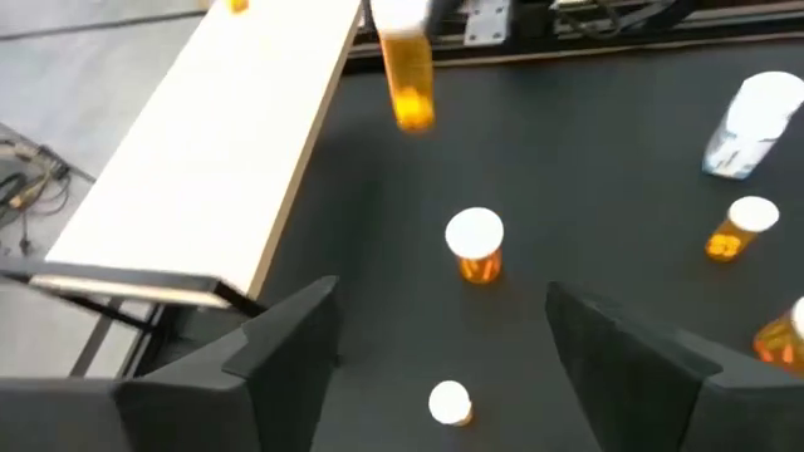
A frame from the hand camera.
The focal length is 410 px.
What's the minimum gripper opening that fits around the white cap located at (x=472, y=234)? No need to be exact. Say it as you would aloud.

Five centimetres.

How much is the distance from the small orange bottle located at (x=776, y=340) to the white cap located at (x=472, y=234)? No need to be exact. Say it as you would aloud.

Twenty-two centimetres.

